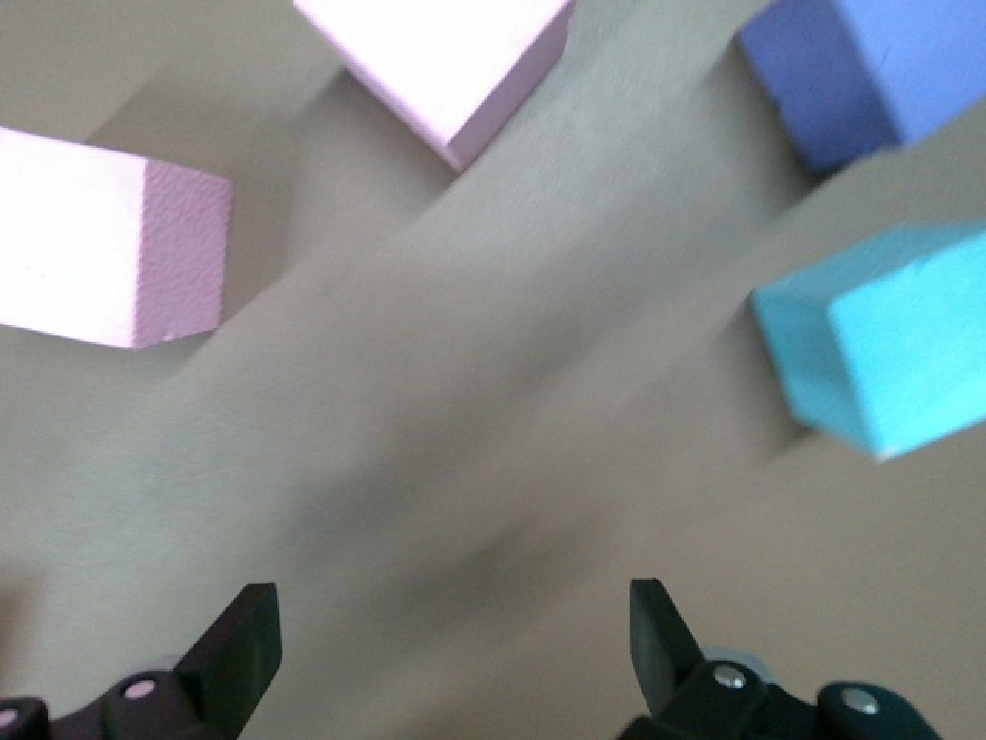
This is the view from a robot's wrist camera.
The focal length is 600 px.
If the light blue block located at (874,332) were in the middle of the frame, which direction, right or left, would the camera turn to put the pink block located at (111,235) there instead?
Left
Should an alarm that triggers when the light blue block located at (874,332) is left of the gripper in the camera view stay silent?
Yes
In the picture, is moving to the pink block located at (111,235) from the centre a move away from or towards the right edge?
Away from
